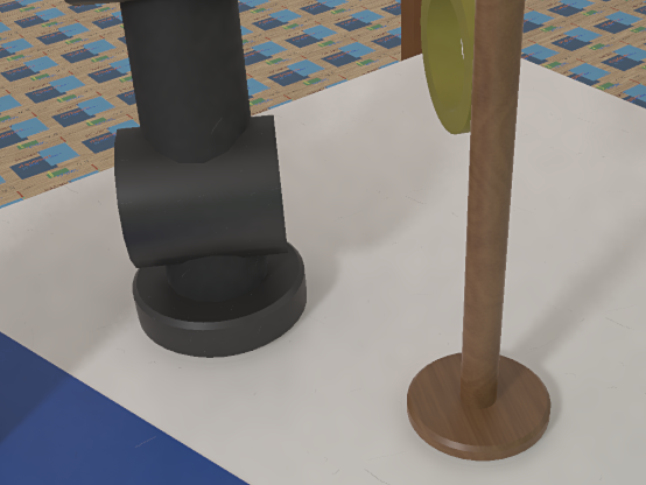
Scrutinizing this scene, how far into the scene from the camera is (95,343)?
0.731 metres

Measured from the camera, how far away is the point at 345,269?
0.791 meters

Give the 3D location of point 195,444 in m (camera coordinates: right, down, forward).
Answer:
(-0.088, 0.140, 0.633)

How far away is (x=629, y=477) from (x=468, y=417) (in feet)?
0.363

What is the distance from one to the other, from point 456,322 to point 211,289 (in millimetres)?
194

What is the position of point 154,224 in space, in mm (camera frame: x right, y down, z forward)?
(-118, -13, 651)

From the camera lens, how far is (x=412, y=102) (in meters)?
1.049

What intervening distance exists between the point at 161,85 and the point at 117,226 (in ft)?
0.883

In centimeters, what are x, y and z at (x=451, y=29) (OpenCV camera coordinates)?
(8.7, -14.3, 62.3)

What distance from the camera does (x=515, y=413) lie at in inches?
24.35

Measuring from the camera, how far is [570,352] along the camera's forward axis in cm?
68.6

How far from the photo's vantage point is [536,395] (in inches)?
24.84

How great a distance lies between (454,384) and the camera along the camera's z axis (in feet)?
2.120

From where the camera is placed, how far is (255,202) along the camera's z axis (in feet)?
2.135

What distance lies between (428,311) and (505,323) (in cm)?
6.2

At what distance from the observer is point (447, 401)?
632 mm
